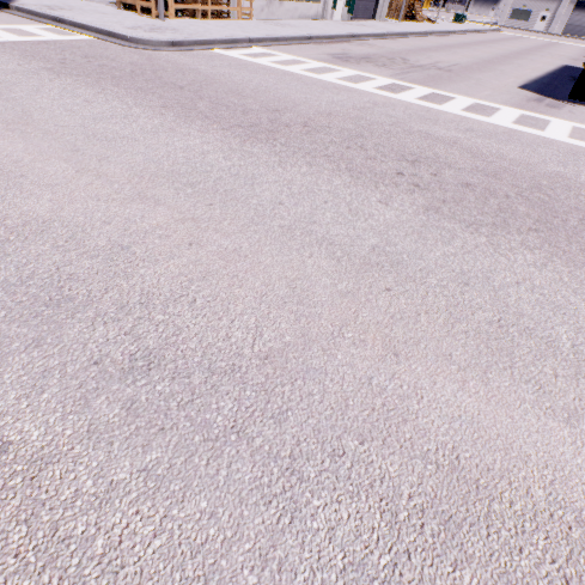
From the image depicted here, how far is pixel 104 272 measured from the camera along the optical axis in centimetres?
364

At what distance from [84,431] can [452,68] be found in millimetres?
21568

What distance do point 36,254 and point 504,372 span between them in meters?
4.52

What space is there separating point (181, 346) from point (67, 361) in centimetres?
84

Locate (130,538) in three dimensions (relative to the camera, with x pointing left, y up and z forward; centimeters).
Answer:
(87, -132, 197)

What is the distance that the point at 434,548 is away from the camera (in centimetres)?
219

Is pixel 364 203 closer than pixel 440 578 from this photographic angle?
No

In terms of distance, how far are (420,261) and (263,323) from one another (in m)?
2.24

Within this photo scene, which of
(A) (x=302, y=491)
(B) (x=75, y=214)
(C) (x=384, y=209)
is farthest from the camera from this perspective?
(C) (x=384, y=209)

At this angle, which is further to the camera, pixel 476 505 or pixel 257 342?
pixel 257 342

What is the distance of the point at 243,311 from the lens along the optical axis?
3.49m

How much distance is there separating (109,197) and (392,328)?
3.80 metres

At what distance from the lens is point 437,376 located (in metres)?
3.23

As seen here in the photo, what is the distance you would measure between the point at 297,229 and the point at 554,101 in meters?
15.1

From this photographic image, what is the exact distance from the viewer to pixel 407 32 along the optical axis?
97.7 feet

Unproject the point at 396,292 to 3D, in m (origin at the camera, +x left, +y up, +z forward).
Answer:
(-1.07, 0.00, 4.07)

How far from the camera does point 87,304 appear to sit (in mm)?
3270

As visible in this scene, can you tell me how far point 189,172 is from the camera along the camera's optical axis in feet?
18.7

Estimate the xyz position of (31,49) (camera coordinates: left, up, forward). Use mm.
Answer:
(7628, 7080, 10895)

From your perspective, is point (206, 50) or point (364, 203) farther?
point (206, 50)

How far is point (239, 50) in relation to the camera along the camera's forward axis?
1526 centimetres

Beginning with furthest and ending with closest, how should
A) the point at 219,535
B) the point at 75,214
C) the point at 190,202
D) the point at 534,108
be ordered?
the point at 534,108 > the point at 190,202 > the point at 75,214 > the point at 219,535

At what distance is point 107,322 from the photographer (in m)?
3.14
